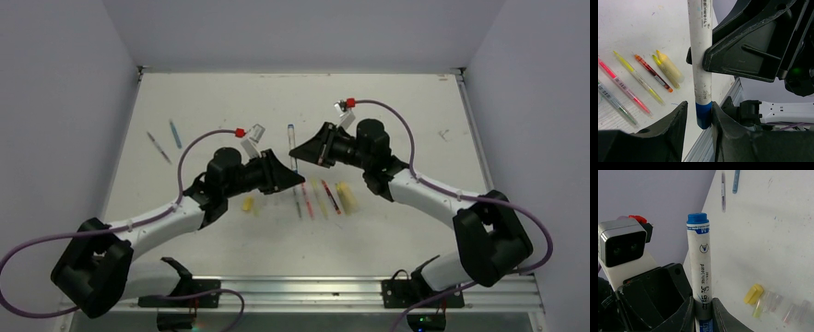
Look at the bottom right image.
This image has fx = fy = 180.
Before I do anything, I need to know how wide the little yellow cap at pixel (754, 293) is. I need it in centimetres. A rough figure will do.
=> 2 cm
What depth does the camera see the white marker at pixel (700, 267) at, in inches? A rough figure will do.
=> 5 in
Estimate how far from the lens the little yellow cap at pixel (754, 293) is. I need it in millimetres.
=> 342 mm
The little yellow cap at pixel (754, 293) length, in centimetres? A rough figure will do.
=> 4 cm
